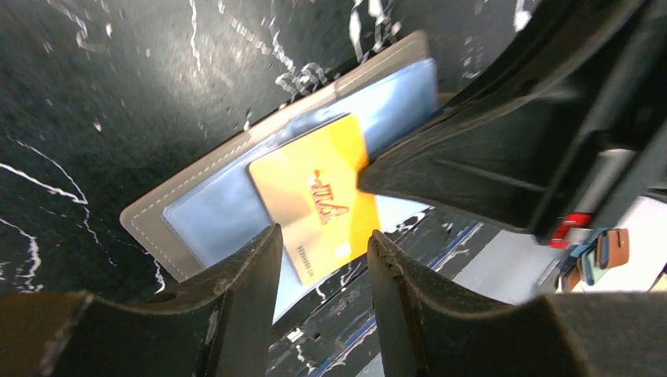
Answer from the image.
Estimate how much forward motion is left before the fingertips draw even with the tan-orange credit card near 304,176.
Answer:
roughly 23 millimetres
